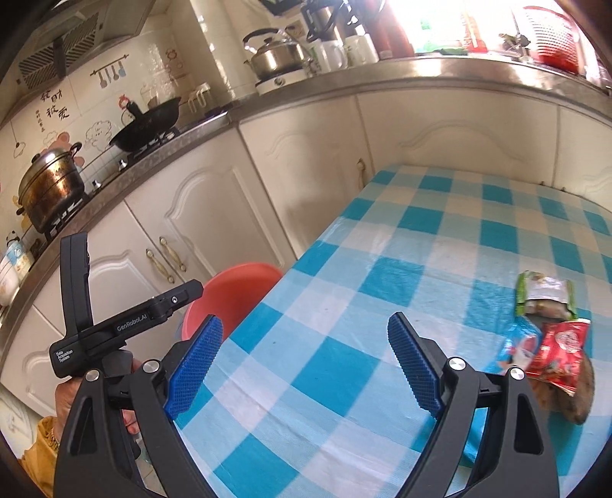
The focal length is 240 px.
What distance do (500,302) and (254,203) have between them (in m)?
0.75

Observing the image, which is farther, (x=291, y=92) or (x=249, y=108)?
(x=249, y=108)

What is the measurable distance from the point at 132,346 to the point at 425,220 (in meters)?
0.81

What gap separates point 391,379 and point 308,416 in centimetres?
7.1

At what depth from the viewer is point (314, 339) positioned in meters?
0.21

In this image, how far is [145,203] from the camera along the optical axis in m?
0.51

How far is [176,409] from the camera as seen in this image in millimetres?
59

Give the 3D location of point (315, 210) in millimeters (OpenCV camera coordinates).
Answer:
(24, -134, 722)

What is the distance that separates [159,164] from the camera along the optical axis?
504mm

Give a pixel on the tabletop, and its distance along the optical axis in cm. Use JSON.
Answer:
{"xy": [344, 344], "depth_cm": 19.4}

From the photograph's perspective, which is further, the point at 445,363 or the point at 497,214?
the point at 497,214

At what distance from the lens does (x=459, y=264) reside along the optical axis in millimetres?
215

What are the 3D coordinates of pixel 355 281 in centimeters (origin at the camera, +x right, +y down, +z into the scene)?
(5.1, 2.9, 24.6)

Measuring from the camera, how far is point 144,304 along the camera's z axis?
0.469 ft

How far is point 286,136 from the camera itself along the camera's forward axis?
57.3 centimetres

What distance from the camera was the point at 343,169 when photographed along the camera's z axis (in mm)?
547

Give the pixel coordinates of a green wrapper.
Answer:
[545,295]

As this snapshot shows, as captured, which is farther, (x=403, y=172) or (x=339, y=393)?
(x=403, y=172)

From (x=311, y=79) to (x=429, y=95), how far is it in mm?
240
